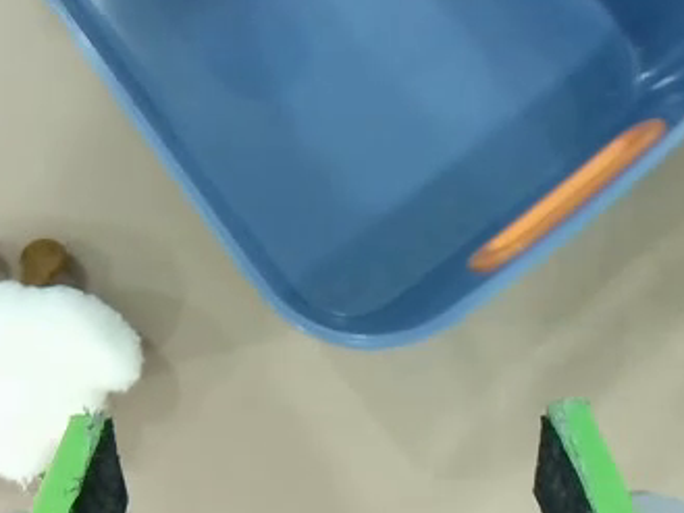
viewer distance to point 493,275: 21 cm
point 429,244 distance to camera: 30 cm
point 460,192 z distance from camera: 30 cm
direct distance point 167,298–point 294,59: 11 cm
